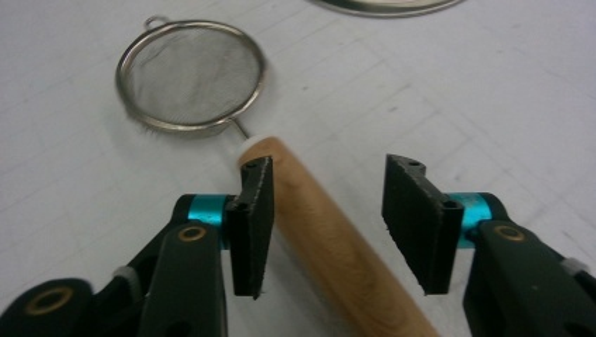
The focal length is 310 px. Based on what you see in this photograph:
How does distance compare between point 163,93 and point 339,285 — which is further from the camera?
point 163,93

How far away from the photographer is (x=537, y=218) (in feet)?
0.393

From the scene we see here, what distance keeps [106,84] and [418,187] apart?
0.167 metres

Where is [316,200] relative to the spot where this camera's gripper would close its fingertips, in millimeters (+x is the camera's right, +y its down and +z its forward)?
(-1, 4, 12)

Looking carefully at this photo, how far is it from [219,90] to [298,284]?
101mm

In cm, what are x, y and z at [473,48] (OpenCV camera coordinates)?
(9.1, -6.3, 15.7)

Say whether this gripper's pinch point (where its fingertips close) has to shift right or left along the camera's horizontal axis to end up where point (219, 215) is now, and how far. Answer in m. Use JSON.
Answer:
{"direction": "left", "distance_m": 0.027}

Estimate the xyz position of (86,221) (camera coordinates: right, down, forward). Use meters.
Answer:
(-0.091, 0.022, 0.131)

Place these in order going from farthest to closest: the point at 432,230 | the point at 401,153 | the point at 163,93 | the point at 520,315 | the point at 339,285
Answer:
the point at 163,93, the point at 401,153, the point at 339,285, the point at 432,230, the point at 520,315

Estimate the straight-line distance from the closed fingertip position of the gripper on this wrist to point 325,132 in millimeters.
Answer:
40

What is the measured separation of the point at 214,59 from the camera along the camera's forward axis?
0.165 metres

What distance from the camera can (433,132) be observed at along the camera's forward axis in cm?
14.0

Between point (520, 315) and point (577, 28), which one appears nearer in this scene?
point (520, 315)

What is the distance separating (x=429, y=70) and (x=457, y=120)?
0.098 feet

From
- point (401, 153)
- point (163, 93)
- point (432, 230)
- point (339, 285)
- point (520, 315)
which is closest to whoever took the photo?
point (520, 315)

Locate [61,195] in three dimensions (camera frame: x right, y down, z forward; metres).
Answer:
(-0.107, 0.012, 0.137)

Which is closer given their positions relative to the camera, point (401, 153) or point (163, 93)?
point (401, 153)

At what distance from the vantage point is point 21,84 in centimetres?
16.8

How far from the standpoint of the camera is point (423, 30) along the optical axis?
0.164m

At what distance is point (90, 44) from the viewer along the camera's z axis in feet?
0.583

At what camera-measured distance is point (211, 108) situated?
0.493 feet

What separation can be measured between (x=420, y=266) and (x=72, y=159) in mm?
157

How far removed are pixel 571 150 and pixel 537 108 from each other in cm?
2.4

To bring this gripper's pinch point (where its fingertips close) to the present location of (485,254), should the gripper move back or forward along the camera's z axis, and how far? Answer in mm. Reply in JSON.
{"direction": "back", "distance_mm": 52}

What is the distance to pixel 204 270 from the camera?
0.053m

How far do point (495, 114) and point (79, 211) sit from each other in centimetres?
19.3

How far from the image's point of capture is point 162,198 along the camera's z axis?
5.21 inches
